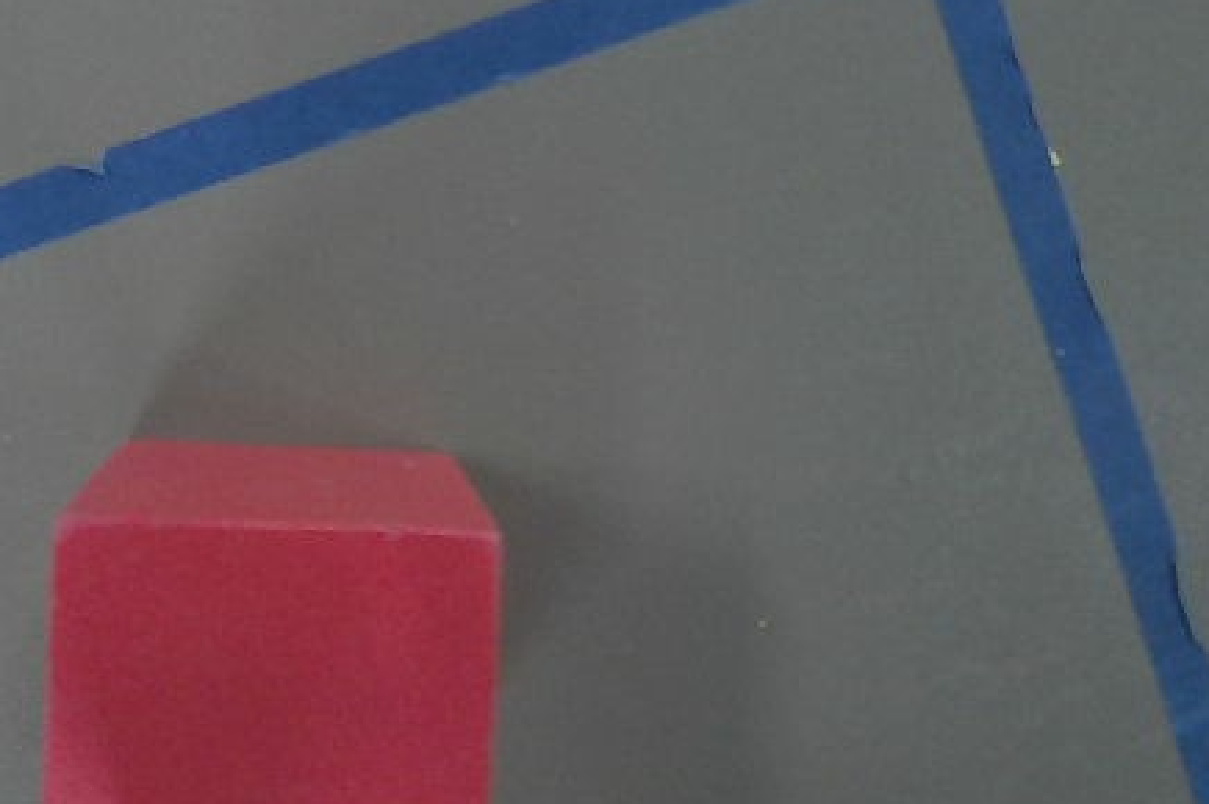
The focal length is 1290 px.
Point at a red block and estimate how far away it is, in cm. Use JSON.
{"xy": [270, 713], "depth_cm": 14.1}
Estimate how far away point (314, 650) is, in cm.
14.1
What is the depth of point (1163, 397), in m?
0.202
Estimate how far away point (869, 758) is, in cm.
20.0
